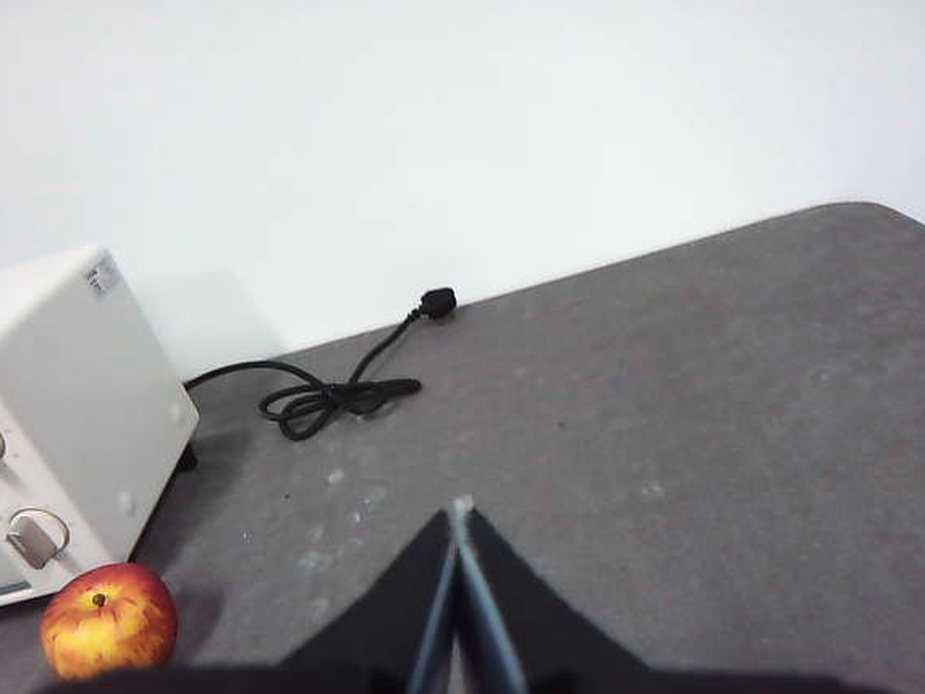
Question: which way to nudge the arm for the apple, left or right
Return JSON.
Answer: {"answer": "left"}

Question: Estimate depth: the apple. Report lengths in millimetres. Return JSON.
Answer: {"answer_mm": 416}

